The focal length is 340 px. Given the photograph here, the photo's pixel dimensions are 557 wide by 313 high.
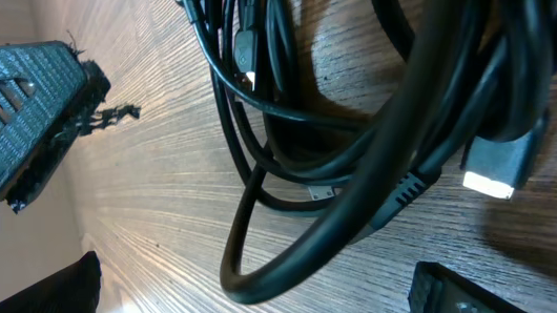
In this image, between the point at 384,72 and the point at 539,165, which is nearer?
the point at 539,165

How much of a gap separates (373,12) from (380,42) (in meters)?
0.011

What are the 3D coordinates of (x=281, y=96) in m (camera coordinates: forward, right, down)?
(0.143, 0.001, -0.025)

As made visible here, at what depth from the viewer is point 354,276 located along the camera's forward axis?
0.145 meters

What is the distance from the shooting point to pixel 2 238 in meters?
0.680

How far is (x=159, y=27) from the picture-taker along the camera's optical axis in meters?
0.241

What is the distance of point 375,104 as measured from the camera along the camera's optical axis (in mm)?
122

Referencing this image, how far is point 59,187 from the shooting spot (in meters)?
0.749

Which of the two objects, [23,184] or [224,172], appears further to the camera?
[224,172]

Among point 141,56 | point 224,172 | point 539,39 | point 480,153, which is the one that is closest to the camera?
point 539,39

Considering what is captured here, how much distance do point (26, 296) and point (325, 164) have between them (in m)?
0.085

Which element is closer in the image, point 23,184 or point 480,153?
point 480,153

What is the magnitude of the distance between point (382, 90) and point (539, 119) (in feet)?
0.154

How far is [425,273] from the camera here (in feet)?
0.309

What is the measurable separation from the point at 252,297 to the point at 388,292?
8.2 cm

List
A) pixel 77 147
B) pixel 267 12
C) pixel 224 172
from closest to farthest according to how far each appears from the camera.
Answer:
pixel 267 12 → pixel 224 172 → pixel 77 147

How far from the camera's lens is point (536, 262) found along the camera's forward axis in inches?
3.71

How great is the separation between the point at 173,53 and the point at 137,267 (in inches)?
11.62

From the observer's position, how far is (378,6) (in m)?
0.102

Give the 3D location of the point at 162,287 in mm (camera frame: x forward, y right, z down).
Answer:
(348, -121, 136)

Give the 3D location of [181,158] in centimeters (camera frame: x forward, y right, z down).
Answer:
(25.2, -7.3, 0.1)

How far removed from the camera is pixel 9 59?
0.303 feet

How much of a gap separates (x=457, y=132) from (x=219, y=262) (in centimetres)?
19.2
